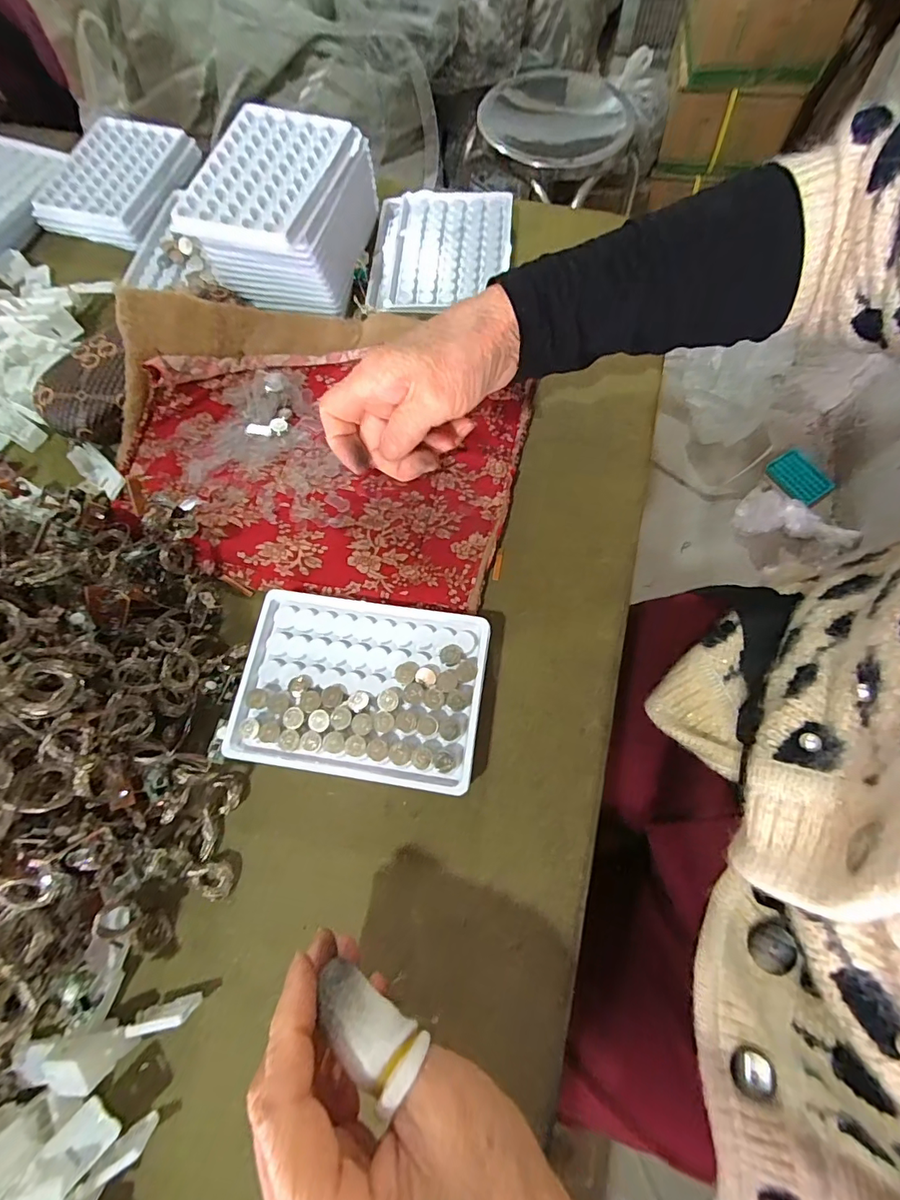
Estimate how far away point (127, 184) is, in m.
0.414
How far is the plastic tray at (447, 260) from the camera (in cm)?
38.9
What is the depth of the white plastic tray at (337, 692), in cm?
26.7
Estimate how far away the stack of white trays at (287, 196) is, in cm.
36.0
